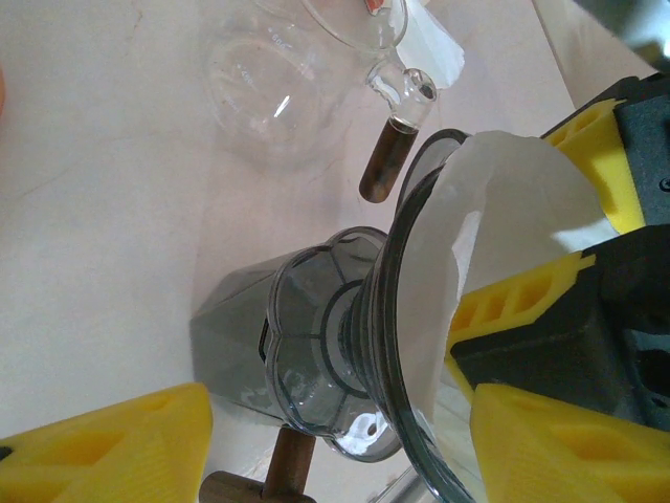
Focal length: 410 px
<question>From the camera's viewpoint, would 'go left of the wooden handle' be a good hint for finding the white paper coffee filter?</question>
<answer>no</answer>
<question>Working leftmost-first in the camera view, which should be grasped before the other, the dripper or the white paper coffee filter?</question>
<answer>the dripper</answer>
